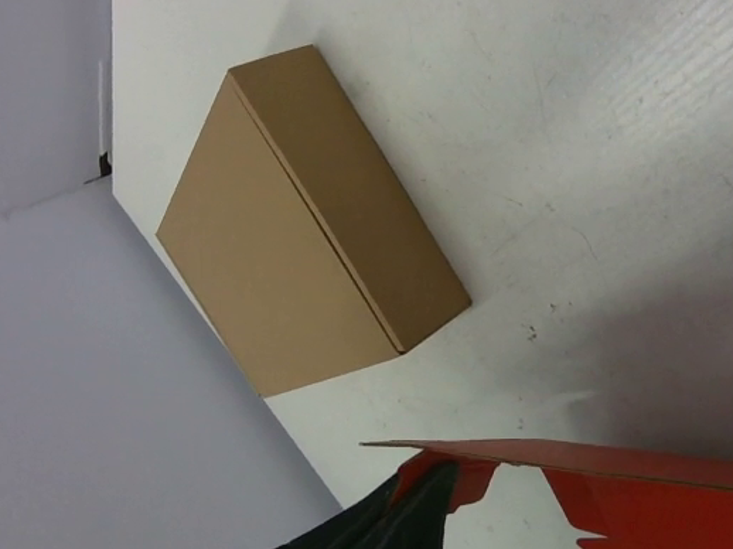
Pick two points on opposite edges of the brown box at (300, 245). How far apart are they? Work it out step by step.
Actual size: about 17.9 cm
Edges: (213, 105), (374, 363)
Size in pixels = sqrt((374 - 213)^2 + (363 - 105)^2) = 304 px
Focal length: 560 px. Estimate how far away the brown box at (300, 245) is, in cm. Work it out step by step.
Depth = focal length * actual size / size in pixels = 560 * 17.9 / 304 = 33.0 cm
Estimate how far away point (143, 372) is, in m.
0.70
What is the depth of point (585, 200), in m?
0.26
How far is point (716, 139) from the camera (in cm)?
20.1
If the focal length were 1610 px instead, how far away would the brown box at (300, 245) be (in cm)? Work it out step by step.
Depth = focal length * actual size / size in pixels = 1610 * 17.9 / 304 = 94.8 cm
